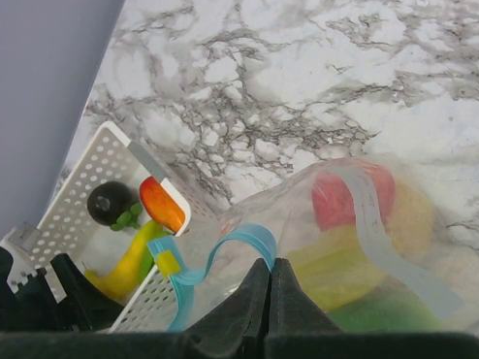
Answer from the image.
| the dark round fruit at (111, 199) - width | 2.3 in |
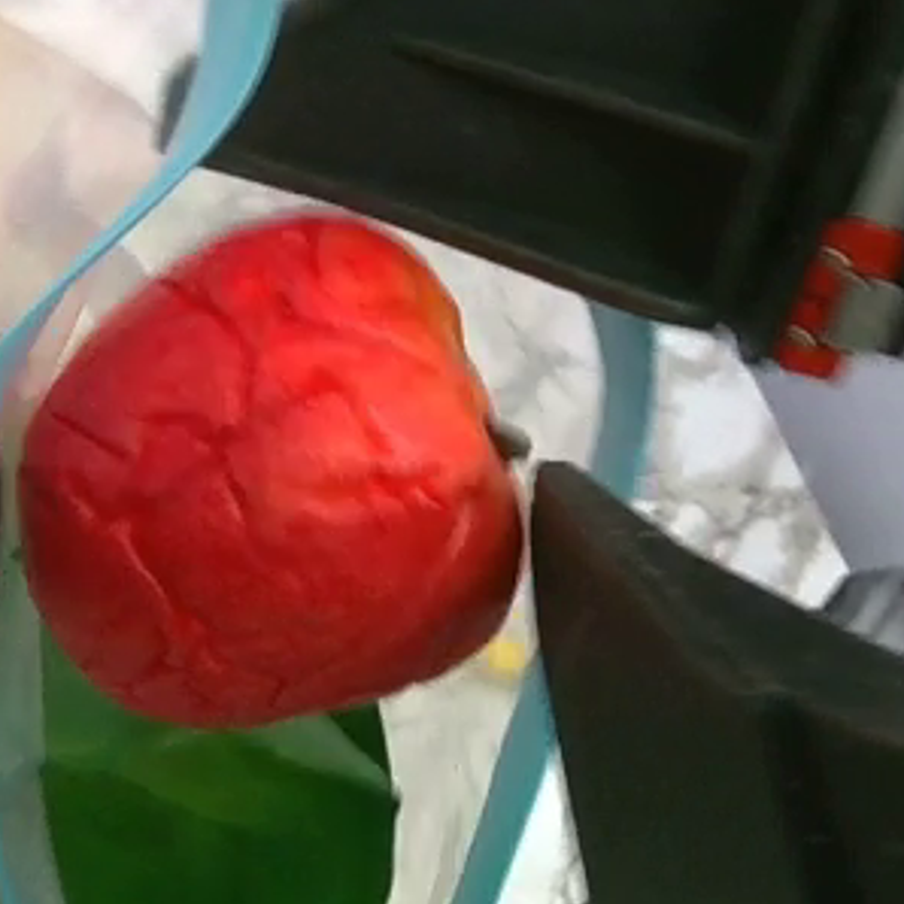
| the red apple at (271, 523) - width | 2.3 in |
